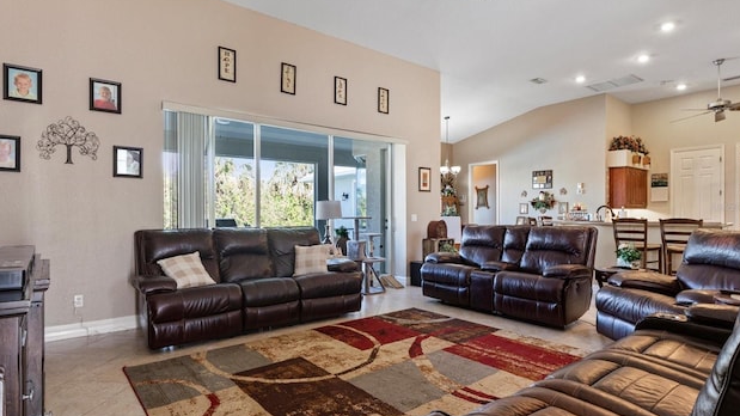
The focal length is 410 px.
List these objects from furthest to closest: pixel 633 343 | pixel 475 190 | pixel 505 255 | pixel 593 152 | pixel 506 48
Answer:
pixel 475 190
pixel 593 152
pixel 506 48
pixel 505 255
pixel 633 343

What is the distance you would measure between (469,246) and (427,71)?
3.37 metres

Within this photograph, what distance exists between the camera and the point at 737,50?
6334mm

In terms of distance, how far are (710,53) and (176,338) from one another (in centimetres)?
836

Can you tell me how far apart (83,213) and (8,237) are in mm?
583

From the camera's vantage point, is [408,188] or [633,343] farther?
[408,188]

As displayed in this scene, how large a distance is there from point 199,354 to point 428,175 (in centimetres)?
485

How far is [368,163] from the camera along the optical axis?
22.5 ft

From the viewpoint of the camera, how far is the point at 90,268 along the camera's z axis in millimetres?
4112

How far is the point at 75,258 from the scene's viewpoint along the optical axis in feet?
13.2

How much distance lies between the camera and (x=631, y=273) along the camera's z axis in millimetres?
3713

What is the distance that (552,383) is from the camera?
1.68m

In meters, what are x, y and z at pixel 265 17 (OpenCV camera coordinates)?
(-1.32, -2.42, 5.25)

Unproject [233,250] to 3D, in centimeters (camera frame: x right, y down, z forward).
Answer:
(-148, 46, 450)

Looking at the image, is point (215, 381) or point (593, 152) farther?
point (593, 152)

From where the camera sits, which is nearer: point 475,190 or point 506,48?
point 506,48

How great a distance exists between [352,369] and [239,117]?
11.2 feet

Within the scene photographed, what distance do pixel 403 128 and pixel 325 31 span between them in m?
1.97

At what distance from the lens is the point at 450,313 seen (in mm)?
4759

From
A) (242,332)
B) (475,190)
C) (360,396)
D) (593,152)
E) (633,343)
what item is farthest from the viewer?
(475,190)

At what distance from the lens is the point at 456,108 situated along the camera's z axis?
9.07 m

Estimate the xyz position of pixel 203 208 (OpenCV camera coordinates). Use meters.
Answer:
(-1.95, 0.01, 4.87)

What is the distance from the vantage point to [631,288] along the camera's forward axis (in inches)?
140
